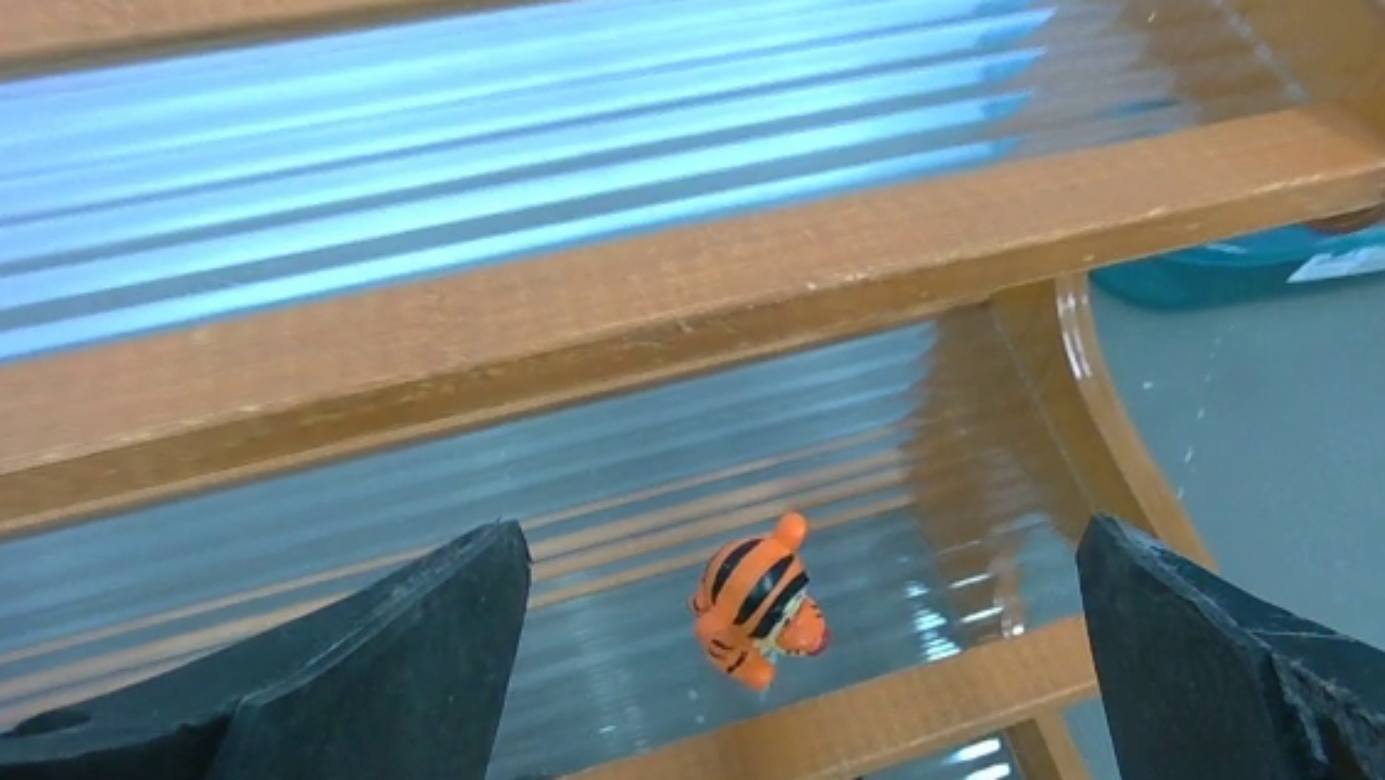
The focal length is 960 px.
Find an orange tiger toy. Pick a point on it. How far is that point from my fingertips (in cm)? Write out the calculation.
Where the fingertips would meet: pixel (798, 546), depth ≈ 14.9 cm
Orange tiger toy: pixel (756, 611), depth ≈ 21.3 cm
Ahead = object depth - fingertip depth = 21.3 - 14.9 = 6.4 cm
Right of the fingertips ≈ -0.9 cm
Down from the fingertips ≈ 2.3 cm
Distance = √(ahead² + right² + down²) = √(6.4² + (-0.9)² + 2.3²) = 6.9 cm
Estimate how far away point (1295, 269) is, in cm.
48.1
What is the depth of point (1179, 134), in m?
0.161
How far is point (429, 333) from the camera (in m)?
0.126
